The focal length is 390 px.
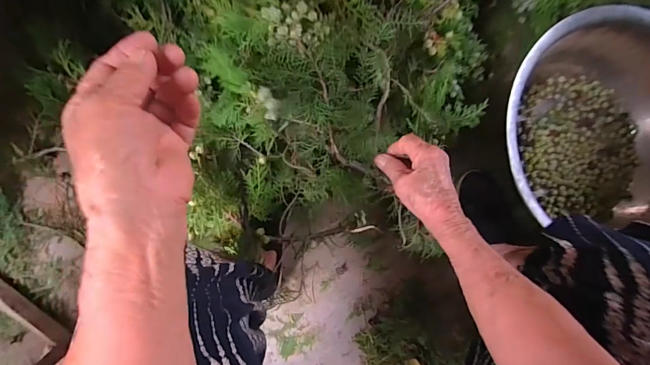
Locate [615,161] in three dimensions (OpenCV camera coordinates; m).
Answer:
(0.608, -0.045, 0.788)

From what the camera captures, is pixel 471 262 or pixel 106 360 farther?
pixel 471 262

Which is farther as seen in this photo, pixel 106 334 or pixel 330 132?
pixel 330 132

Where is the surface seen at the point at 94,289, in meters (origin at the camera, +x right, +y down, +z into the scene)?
(-0.131, 0.061, 0.231)

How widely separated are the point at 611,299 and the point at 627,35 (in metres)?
0.60

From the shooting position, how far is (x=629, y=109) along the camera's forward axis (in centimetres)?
79.5

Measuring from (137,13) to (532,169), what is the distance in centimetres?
77.3

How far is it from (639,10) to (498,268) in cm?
62.6

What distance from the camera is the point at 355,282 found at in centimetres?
74.0

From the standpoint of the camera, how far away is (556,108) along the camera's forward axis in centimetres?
79.5

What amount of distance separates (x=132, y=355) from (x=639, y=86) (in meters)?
0.97

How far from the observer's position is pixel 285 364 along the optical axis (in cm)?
71.5

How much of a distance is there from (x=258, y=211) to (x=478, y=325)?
337 millimetres

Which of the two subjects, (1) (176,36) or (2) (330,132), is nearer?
(2) (330,132)

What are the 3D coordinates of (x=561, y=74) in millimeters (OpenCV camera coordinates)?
(495, -226, 806)

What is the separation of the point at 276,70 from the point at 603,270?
1.377ft

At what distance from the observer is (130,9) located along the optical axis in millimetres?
673

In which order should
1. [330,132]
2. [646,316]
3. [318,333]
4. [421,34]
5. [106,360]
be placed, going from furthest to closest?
1. [318,333]
2. [421,34]
3. [330,132]
4. [646,316]
5. [106,360]

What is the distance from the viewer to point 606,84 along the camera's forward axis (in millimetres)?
792

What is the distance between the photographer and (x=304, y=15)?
1.560 ft

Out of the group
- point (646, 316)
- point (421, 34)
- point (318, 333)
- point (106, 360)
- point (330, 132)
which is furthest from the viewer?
point (318, 333)

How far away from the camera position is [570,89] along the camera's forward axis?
0.80m

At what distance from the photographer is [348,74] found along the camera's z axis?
517 mm
